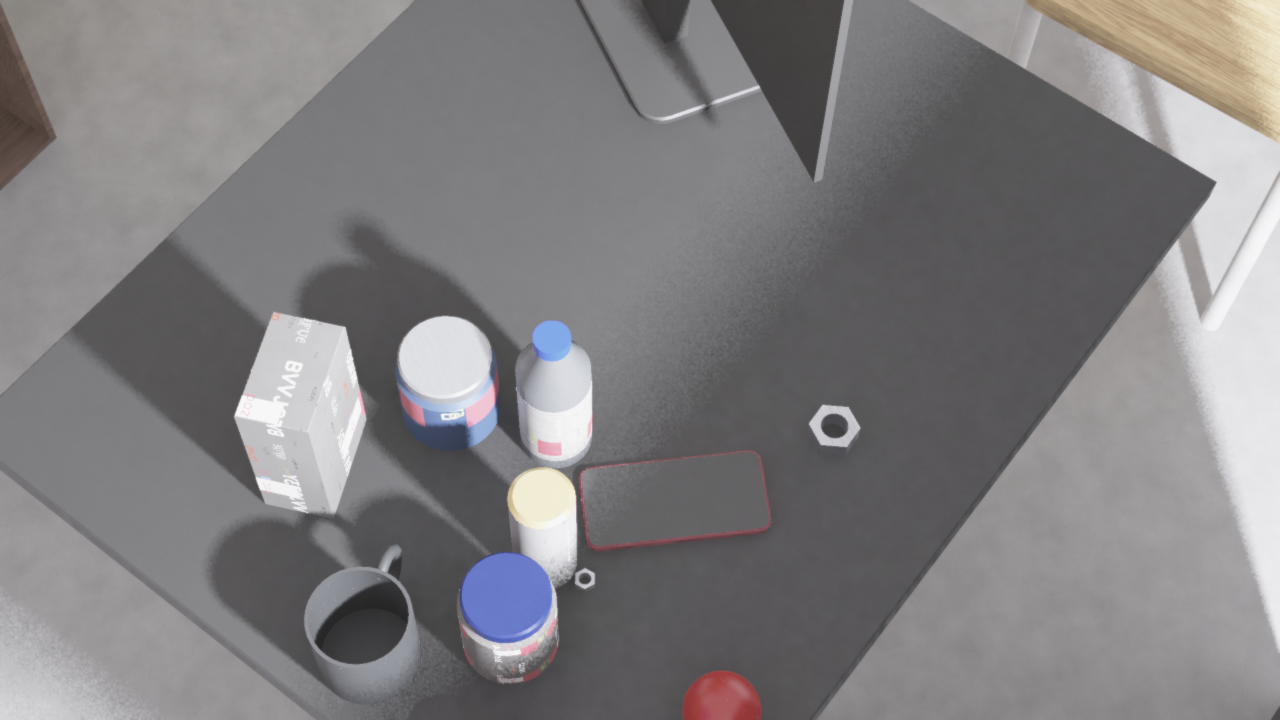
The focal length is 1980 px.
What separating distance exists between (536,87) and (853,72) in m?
0.306

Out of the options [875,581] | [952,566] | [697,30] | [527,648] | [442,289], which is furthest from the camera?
[952,566]

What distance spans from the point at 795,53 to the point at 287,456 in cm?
53.3

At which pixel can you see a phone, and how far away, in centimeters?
(674,500), 168.6 centimeters

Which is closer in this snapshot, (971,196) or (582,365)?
(582,365)

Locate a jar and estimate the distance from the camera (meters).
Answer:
(508,618), 1.530 meters

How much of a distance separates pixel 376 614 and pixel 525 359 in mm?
247

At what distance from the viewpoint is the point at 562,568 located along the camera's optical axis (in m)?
1.620

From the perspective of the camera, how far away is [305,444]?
1.558 meters

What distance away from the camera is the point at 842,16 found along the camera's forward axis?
1.524m

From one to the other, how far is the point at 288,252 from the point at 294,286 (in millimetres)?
37

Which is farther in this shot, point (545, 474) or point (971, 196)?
point (971, 196)

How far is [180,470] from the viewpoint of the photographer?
1.700 meters

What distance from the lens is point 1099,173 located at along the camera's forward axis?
1.863m

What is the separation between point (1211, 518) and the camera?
8.673 feet

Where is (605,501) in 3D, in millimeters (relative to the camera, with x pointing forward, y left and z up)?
(1684, 29, -120)

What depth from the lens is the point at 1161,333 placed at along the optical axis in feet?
9.116

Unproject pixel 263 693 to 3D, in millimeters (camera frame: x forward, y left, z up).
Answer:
(2505, 475, -421)

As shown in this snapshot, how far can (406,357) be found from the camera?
5.394 feet
